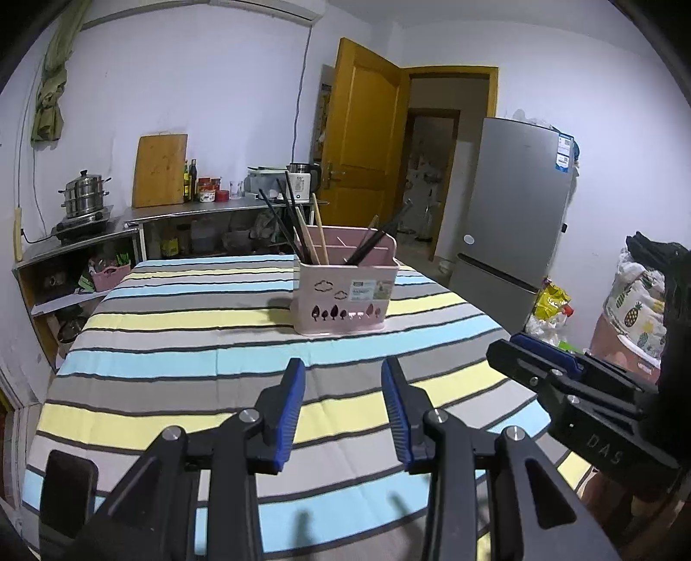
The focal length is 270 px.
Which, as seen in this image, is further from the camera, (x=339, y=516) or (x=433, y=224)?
(x=433, y=224)

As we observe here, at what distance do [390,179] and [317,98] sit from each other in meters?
0.91

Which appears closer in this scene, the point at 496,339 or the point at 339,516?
the point at 339,516

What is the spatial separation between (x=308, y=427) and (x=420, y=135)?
4.12 m

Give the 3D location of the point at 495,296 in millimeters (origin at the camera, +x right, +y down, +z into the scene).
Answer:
(771, -2, 1177)

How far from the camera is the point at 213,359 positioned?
11.80 inches

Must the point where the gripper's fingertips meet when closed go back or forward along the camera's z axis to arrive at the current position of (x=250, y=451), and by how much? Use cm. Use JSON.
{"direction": "back", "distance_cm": 6.5}

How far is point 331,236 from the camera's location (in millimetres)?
420

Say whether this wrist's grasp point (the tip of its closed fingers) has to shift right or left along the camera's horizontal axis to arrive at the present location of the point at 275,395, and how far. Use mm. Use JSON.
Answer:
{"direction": "left", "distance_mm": 24}

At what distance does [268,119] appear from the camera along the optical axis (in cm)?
148.8

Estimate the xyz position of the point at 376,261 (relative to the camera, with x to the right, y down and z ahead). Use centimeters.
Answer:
(5.3, -5.4, 40.8)

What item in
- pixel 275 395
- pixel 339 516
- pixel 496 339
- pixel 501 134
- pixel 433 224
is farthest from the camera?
pixel 433 224

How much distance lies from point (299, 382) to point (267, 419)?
1.26 inches

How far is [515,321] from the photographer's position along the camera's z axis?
1.13 meters

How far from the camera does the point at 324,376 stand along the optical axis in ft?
1.02

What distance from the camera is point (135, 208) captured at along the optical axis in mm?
1110

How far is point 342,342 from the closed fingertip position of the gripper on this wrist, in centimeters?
24.3

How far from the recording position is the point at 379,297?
393mm

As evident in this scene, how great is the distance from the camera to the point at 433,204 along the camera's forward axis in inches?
157.37

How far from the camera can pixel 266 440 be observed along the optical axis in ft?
0.23

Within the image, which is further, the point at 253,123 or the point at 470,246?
the point at 253,123

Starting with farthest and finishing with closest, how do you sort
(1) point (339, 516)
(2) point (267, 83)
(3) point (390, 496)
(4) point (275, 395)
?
(2) point (267, 83), (3) point (390, 496), (1) point (339, 516), (4) point (275, 395)

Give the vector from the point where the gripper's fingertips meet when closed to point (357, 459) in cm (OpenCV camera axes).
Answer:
(1.5, 11.7, 8.3)

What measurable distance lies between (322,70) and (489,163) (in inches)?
58.61

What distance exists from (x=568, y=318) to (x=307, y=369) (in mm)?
1552

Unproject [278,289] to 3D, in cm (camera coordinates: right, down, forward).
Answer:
(-11.8, -1.3, 49.0)

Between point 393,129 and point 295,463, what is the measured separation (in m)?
2.25
